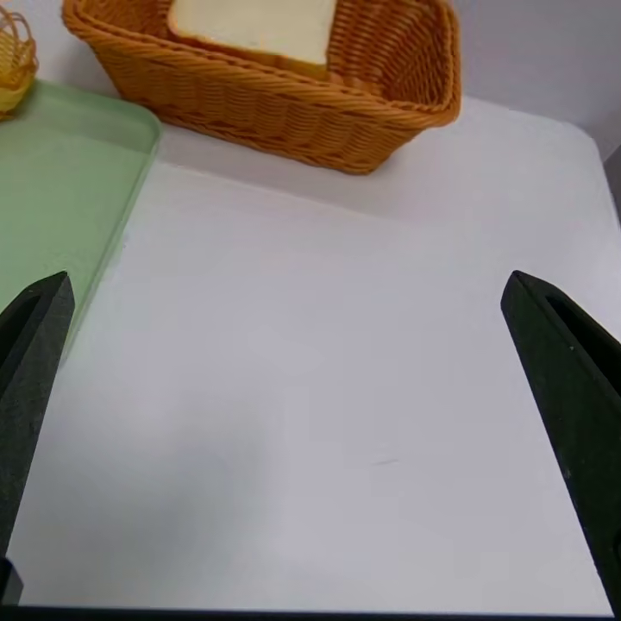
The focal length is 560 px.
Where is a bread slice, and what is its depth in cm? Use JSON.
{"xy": [269, 31], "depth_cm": 44.5}
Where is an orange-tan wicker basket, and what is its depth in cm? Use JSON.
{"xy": [334, 123], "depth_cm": 40.6}
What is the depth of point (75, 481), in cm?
29.2
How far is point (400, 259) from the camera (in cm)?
41.8
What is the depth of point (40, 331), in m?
0.100
